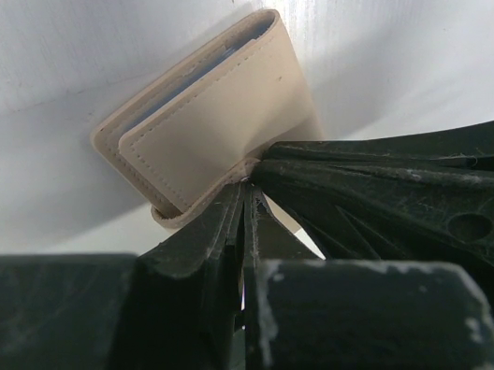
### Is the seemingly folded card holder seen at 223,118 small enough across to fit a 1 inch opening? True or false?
false

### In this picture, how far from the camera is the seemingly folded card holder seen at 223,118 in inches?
about 5.2 inches

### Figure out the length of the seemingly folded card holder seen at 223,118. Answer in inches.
about 3.0 inches

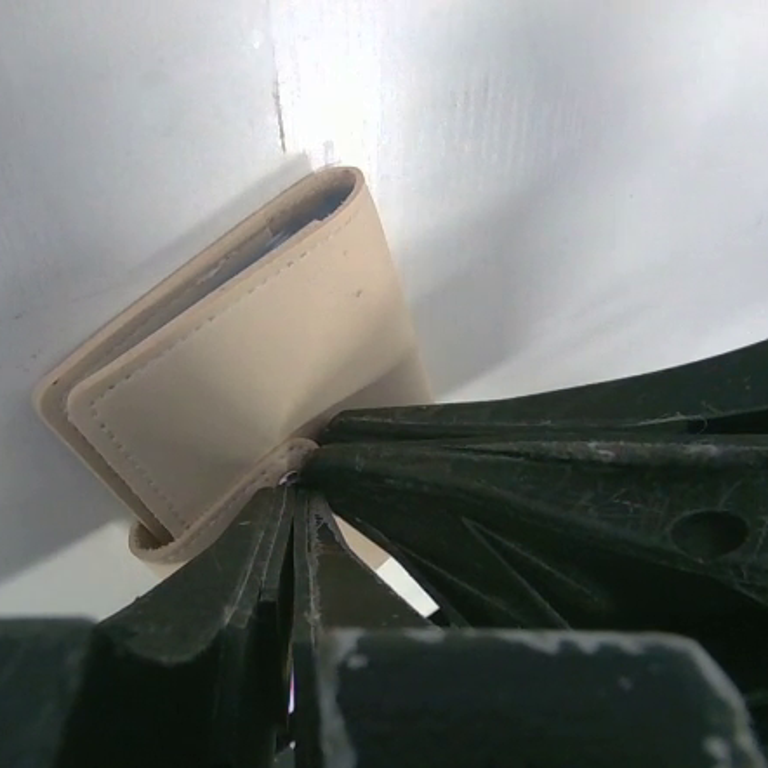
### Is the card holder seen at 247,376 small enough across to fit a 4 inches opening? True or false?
true

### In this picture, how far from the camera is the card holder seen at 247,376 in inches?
about 5.3 inches

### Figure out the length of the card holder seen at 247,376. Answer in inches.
about 2.9 inches

